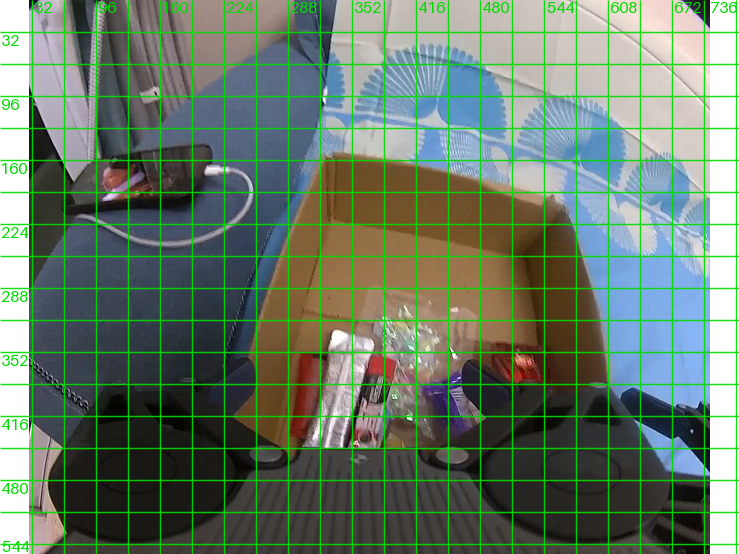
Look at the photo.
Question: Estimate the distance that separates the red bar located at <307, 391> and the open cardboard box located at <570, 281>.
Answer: Roughly 11.3 inches in a straight line.

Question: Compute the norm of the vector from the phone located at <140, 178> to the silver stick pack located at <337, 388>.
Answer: Roughly 10.6 inches in a straight line.

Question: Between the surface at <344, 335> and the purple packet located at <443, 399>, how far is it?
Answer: The distance is about 4.4 inches.

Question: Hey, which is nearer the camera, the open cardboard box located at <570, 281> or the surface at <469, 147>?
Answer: That would be the open cardboard box located at <570, 281>.

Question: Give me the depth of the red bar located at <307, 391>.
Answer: Close to 10.8 inches.

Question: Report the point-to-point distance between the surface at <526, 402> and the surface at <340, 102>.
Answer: They're about 22.1 inches apart.

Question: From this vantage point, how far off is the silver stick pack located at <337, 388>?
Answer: Estimated at 10.6 inches.

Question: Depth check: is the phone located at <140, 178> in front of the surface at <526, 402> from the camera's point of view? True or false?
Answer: False.

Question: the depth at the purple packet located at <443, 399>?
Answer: Close to 10.1 inches.

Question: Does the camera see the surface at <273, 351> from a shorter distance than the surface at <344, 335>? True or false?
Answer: True.

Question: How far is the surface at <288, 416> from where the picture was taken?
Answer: Depth: 10.6 inches.

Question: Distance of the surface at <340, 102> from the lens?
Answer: The surface at <340, 102> sits about 19.7 inches away.

